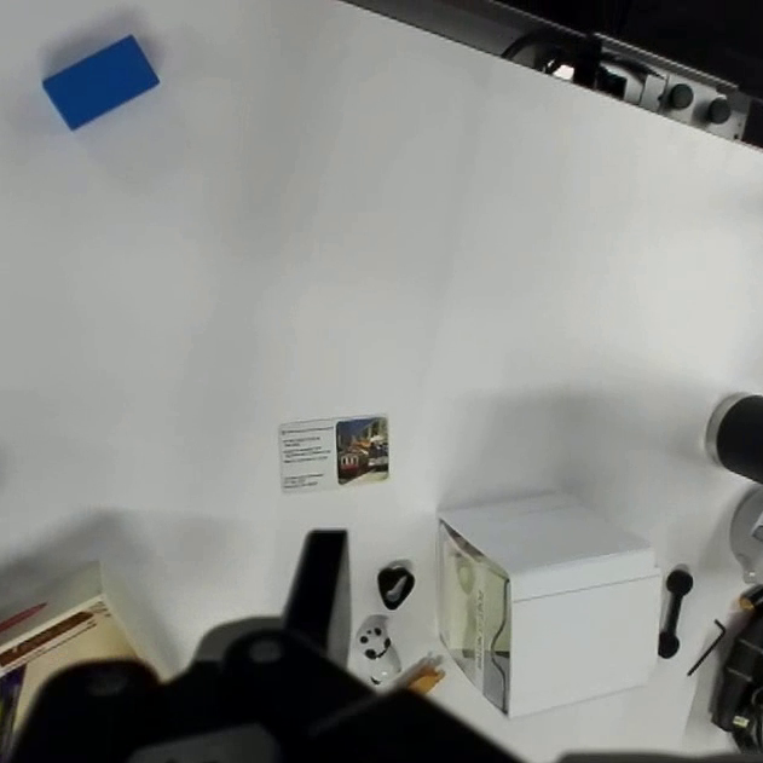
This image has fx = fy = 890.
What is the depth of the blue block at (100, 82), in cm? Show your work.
Physical span ≈ 6.0 cm
Opposite edges: (56, 106), (146, 58)
Span in pixels = √((146 − 56)² + (106 − 58)²) = 102 px
Distance = focal length × physical span / span in pixels = 890 × 6.0 / 102 = 52.4 cm
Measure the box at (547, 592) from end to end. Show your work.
Physical span ≈ 16.1 cm
Opposite edges: (534, 498), (564, 704)
Span in pixels = √((564 − 534)² + (704 − 498)²) = 208 px
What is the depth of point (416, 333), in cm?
66.2
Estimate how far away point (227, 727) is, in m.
0.11
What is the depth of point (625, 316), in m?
0.72
